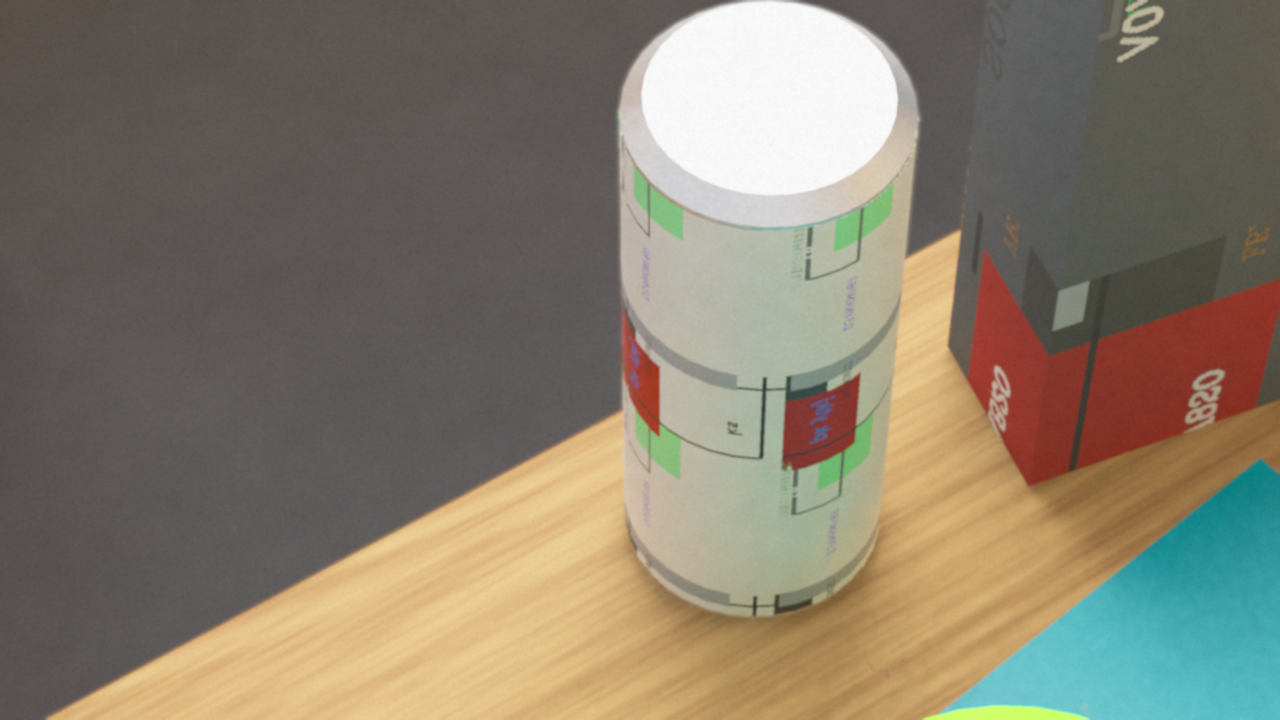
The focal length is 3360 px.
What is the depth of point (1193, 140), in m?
0.630
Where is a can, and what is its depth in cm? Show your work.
Pixel: (761, 301)
Opposite edges: (622, 309), (899, 309)
Span in the image = 899 - 622 = 277 px
Physical span ≈ 5.2 cm
Distance = focal length × physical span / span in the image = 3360 × 5.2 / 277 = 63.1 cm
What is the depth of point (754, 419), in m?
0.627
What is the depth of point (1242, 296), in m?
0.680
